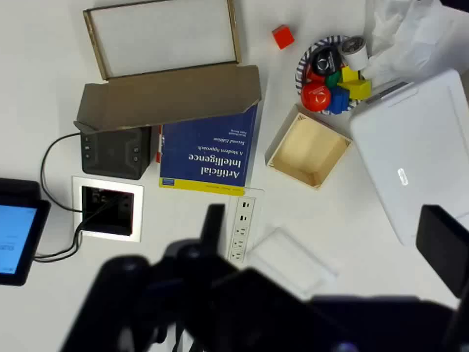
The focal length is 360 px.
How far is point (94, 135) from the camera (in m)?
0.699
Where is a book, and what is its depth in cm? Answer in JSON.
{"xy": [205, 146], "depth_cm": 74.4}
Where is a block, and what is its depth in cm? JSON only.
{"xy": [283, 36], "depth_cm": 64.5}
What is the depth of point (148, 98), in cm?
63.4
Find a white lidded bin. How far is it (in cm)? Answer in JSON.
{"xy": [416, 151], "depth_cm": 68.3}
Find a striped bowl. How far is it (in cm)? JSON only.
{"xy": [299, 78], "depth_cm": 69.9}
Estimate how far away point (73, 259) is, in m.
0.913
